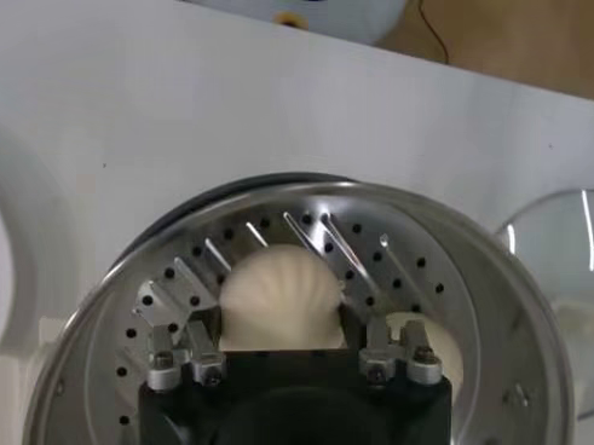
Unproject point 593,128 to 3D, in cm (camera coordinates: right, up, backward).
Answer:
(31.9, 10.1, -44.9)

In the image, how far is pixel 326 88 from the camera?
1.304 ft

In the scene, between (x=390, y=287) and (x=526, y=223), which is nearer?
(x=390, y=287)

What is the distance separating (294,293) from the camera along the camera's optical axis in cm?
23.2

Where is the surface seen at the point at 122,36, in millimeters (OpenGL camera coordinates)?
(-159, 169, -355)

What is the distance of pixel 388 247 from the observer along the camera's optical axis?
0.274 metres

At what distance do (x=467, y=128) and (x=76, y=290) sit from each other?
1.419 ft

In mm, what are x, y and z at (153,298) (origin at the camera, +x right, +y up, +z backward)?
(-94, -49, -253)

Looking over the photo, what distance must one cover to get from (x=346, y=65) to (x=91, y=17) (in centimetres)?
24.0

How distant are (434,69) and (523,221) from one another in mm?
196

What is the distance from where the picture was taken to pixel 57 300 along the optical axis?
379 millimetres

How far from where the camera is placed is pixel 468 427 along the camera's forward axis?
28.5 centimetres

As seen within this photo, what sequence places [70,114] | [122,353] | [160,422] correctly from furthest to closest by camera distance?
[70,114], [122,353], [160,422]

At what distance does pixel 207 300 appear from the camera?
10.47 inches

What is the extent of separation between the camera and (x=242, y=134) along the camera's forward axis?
1.279ft

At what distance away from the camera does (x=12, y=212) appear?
359mm

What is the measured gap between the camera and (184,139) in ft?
1.247

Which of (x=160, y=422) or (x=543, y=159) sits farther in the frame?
(x=543, y=159)

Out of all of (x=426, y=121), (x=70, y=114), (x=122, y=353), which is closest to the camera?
(x=122, y=353)

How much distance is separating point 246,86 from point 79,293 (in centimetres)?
26.3

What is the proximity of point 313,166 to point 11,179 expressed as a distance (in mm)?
289

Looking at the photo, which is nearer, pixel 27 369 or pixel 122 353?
pixel 27 369

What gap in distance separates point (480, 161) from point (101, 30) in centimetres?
39.7
